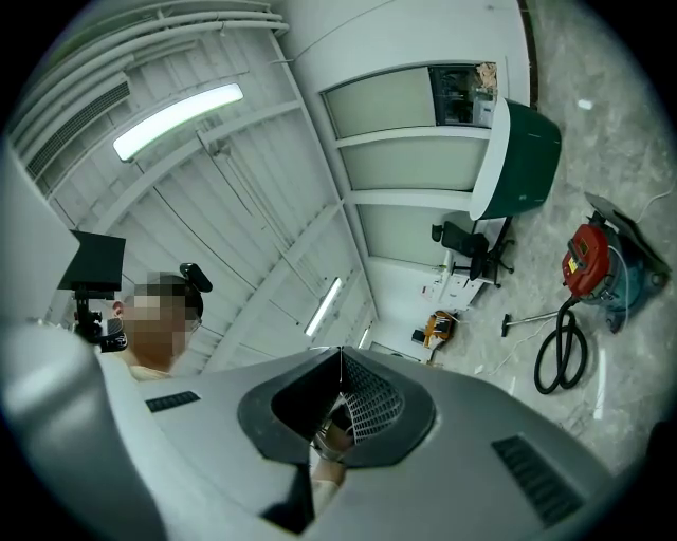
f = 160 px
Depth of pixel x=463, y=353 from the viewer? Tell me briefly. Around 2.32 meters.
Estimate the extra distance from the camera to pixel x=397, y=232 compared with pixel x=436, y=194. Answer in a sentence. Pixel x=397, y=232 is 1.12 meters farther back.
Report the depth value at pixel x=399, y=241. Tell me briefly. Depth: 3.22 meters.
